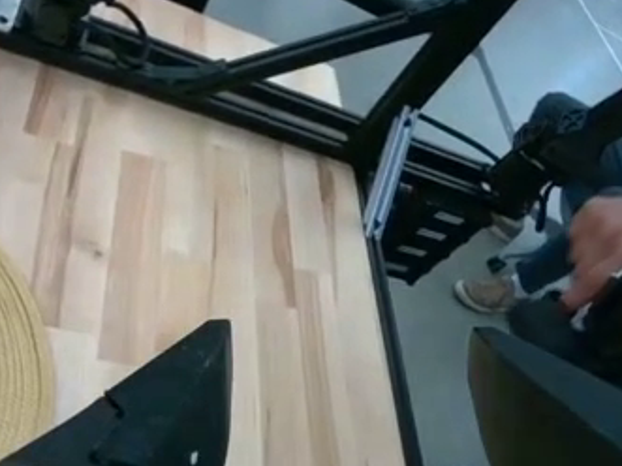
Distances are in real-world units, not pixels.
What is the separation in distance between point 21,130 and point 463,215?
1.816 ft

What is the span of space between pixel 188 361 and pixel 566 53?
4332mm

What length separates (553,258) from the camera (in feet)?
6.691

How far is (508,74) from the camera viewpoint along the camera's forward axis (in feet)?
10.791

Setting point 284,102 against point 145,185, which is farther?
point 284,102

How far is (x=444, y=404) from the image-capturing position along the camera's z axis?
1.821 m

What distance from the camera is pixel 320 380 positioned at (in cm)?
54.2

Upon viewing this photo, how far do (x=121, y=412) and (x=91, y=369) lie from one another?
1.332 ft

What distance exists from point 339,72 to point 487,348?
769 mm

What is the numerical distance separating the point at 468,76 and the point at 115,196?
2.776 m

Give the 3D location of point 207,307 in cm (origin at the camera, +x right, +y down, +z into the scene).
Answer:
(-8.9, 6.4, 52.5)

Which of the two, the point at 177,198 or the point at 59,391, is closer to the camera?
the point at 59,391

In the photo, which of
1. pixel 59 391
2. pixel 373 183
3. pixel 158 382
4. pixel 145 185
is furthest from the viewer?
pixel 373 183

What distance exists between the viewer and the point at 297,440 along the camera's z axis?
49.7cm

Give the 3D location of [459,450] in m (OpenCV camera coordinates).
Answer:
(0.429, 0.628, 1.750)

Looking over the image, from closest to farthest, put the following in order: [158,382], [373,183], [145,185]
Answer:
[158,382] → [145,185] → [373,183]

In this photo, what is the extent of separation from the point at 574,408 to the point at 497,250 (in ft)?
7.902

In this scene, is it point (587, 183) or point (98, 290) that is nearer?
point (98, 290)

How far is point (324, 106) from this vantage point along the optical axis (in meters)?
0.744

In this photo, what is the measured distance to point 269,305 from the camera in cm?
56.1

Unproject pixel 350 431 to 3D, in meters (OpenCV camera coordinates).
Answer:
(0.034, 0.173, 0.528)

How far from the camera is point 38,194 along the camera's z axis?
1.648 ft

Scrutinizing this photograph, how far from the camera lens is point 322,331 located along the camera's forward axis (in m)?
0.576
